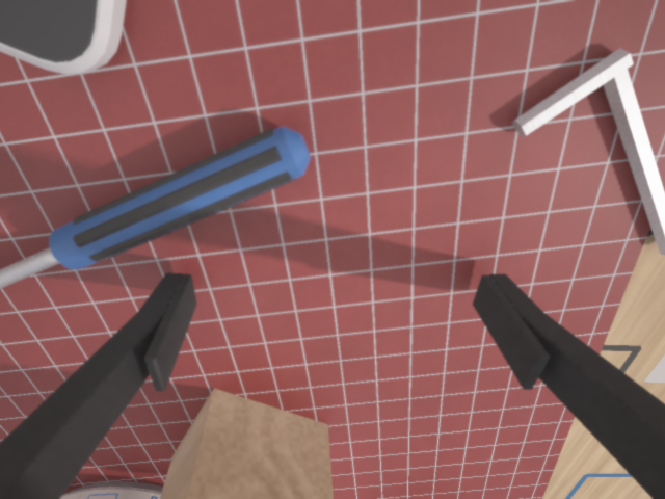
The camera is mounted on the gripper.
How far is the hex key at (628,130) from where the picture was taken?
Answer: about 85 mm
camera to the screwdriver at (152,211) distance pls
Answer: about 77 mm
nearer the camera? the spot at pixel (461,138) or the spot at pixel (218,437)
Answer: the spot at pixel (461,138)
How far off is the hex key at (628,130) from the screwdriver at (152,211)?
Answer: about 107 mm
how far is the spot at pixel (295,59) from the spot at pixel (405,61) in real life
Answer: about 23 mm
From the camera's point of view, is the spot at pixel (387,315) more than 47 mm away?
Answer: yep
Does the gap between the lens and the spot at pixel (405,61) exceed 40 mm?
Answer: yep
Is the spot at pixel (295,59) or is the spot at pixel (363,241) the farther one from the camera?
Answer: the spot at pixel (363,241)
